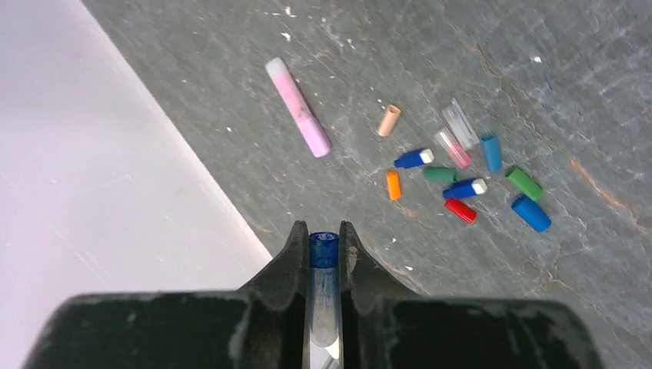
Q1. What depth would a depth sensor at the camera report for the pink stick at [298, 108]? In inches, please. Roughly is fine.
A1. 14 in

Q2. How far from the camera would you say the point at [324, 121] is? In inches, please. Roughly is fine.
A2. 15 in

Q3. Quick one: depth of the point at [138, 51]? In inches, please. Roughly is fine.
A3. 20 in

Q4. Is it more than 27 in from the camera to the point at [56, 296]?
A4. no

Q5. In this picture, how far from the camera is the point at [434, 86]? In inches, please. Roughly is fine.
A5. 11 in

